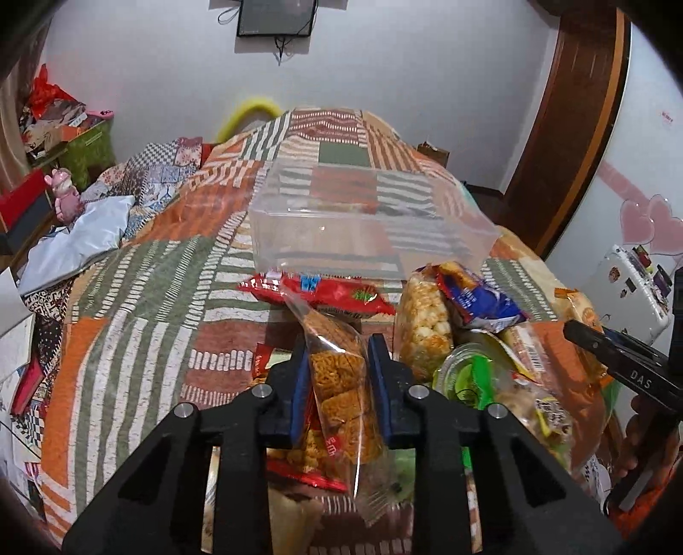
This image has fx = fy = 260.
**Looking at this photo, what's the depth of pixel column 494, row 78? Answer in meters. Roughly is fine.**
Maybe 1.26 m.

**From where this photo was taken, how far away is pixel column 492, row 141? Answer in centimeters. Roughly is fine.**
Looks like 168 cm.

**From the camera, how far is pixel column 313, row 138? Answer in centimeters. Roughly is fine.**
53 cm.

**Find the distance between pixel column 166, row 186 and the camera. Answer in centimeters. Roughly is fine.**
72 cm.

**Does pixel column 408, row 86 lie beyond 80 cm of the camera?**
yep

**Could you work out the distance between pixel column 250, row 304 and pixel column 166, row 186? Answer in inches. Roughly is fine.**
roughly 31 in

